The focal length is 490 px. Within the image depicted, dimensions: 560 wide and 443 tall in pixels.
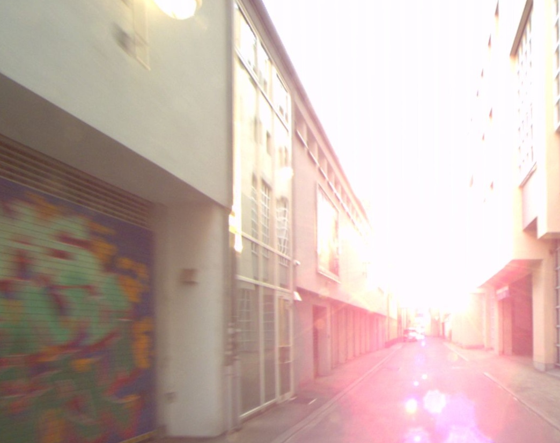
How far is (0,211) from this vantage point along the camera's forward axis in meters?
5.57

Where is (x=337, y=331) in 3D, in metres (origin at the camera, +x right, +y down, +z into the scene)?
(2.60, 4.86, 21.92)

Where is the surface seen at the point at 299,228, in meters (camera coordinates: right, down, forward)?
(0.59, 0.19, 12.79)

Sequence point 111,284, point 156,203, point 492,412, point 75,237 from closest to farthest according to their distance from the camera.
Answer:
point 75,237 < point 111,284 < point 156,203 < point 492,412

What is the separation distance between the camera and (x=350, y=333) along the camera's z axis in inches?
961

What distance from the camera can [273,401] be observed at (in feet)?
38.6

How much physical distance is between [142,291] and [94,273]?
0.98 m

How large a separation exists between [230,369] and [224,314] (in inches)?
33.1

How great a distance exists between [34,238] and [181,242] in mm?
2154

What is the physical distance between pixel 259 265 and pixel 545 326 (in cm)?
975

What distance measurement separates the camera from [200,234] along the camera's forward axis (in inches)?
304

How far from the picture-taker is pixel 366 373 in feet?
57.3

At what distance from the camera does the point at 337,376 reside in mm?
16746

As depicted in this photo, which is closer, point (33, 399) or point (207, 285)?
point (33, 399)

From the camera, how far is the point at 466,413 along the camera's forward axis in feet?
27.3

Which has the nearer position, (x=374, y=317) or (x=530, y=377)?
(x=530, y=377)

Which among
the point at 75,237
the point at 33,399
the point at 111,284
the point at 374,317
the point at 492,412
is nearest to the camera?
the point at 33,399

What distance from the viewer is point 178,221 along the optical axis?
7895 mm

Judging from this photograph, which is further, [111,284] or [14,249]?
[111,284]

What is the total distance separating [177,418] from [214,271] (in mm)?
2168

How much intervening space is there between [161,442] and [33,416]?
2.21m

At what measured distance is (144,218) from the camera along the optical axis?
26.7 ft

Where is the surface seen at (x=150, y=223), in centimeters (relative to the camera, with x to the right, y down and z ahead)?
(-172, 11, 806)
